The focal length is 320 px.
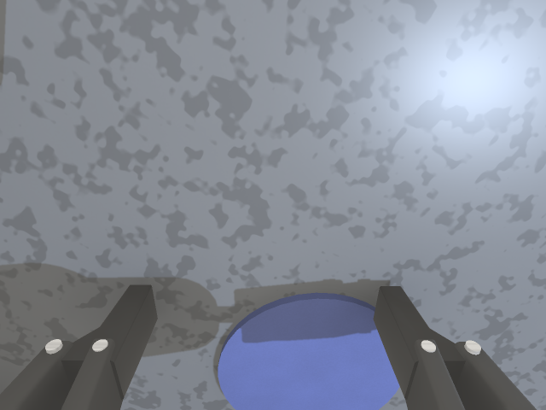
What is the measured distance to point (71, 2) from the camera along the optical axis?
0.098 meters

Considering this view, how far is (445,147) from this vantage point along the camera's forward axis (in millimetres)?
120

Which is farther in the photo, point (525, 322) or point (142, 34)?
point (525, 322)

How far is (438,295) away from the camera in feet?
0.486

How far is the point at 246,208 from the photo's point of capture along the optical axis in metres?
0.127

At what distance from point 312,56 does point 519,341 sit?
0.170 m

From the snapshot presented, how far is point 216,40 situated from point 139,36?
2.4cm

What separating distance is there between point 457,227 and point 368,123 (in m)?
0.060

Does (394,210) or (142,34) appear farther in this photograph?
(394,210)

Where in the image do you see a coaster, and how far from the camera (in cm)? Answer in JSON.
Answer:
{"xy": [307, 357], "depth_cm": 15.6}

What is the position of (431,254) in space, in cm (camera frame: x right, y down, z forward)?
(6.8, 2.1, 13.9)

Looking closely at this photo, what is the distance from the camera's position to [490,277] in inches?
5.70

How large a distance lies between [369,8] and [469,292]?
0.127 meters

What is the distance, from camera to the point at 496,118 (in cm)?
11.6

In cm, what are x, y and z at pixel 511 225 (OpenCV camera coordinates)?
(9.9, 0.8, 13.4)

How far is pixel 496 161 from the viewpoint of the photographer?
0.402 feet

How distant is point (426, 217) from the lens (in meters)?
0.131

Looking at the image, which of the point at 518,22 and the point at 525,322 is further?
the point at 525,322
